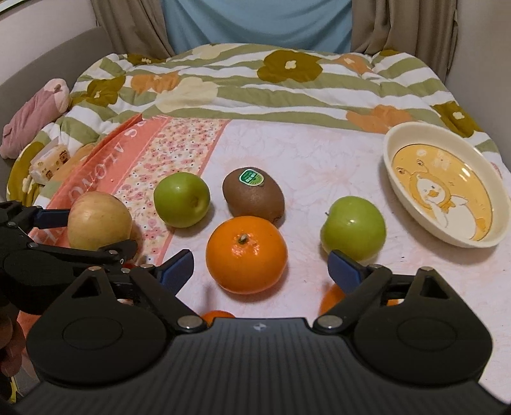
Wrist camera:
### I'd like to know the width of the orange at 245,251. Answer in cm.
~6.0 cm

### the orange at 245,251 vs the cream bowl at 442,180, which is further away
the cream bowl

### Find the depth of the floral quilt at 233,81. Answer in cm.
~81.9 cm

